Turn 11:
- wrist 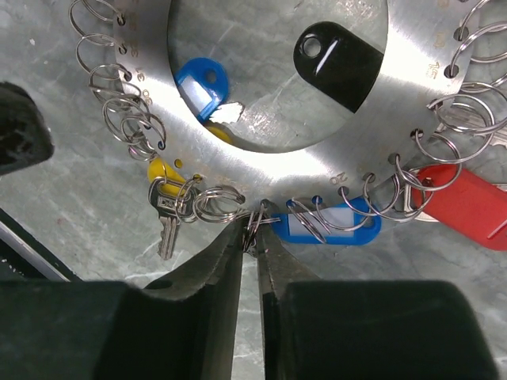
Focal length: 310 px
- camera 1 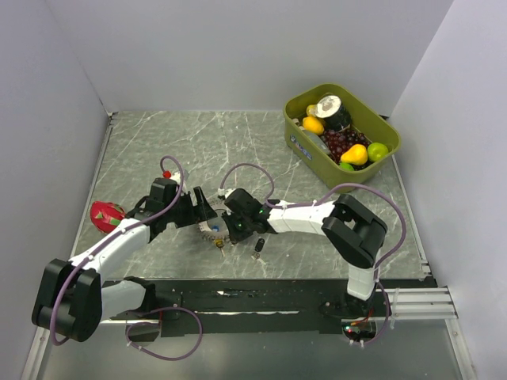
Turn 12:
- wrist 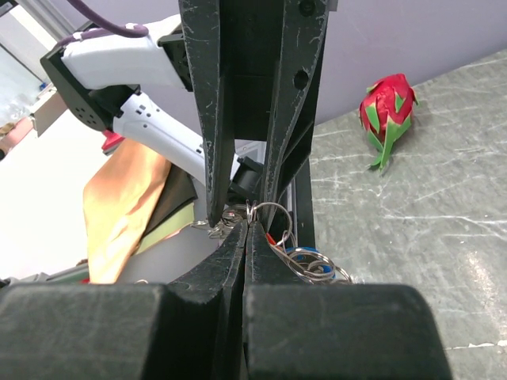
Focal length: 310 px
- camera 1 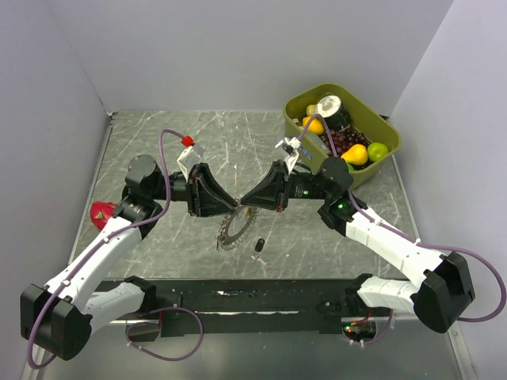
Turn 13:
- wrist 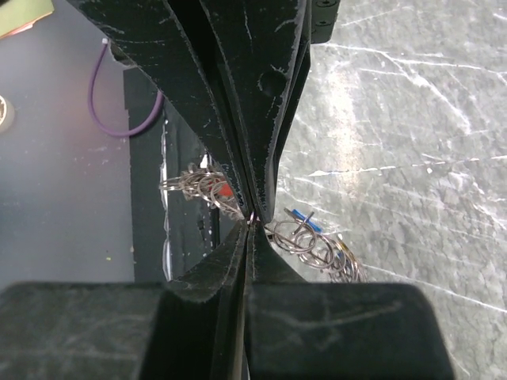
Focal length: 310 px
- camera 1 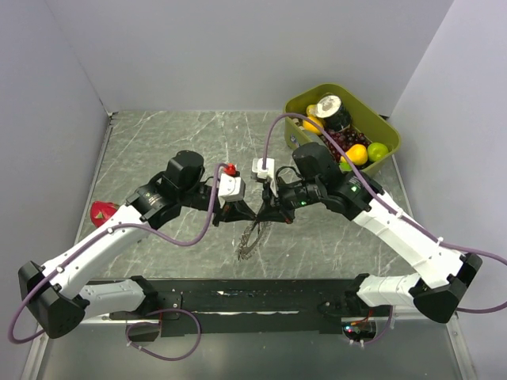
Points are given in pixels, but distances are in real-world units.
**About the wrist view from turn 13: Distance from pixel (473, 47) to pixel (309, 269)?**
366 mm.

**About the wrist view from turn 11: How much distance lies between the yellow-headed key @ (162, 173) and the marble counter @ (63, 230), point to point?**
97 mm.

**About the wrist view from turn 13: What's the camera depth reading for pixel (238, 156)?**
115 mm.

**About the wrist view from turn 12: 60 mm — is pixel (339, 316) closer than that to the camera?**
Yes.

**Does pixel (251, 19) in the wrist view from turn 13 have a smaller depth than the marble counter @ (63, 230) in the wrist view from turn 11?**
Yes.

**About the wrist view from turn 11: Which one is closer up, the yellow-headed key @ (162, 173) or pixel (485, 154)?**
Pixel (485, 154).

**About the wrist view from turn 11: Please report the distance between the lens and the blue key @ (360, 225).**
134 mm.

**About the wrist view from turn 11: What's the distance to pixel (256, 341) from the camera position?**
181 mm.

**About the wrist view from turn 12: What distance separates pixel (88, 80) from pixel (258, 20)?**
325 mm.

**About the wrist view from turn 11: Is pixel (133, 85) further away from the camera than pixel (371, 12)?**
Yes.

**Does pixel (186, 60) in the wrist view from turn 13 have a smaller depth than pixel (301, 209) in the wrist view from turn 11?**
Yes.

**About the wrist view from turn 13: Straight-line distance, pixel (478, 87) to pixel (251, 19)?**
452 mm.

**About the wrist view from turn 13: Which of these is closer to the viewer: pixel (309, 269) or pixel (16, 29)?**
Pixel (309, 269).

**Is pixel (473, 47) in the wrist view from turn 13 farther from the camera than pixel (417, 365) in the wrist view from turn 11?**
Yes.

